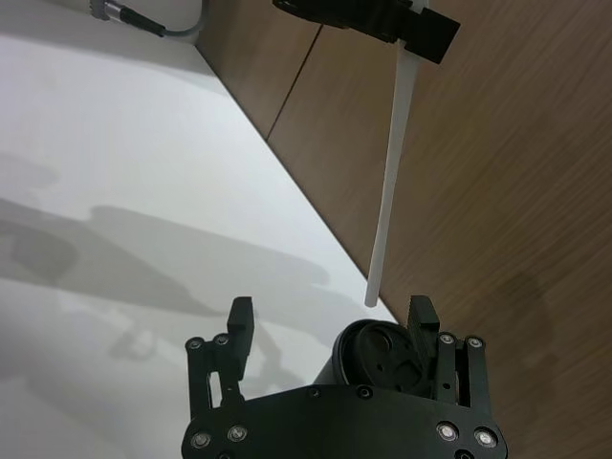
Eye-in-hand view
* **the point at (x=16, y=371) or the point at (x=360, y=189) in front:** The point at (x=16, y=371)
* **estimated depth of the point at (x=568, y=181):** 12.8 in
* **the point at (x=507, y=158) range from camera:** 14.2 in
* **relative depth the point at (x=265, y=119) wrt the point at (x=161, y=108):** 3.7 in
* **the point at (x=303, y=163) → the point at (x=568, y=181) length:** 14.0 in
* **the point at (x=303, y=163) camera depth:** 23.0 in
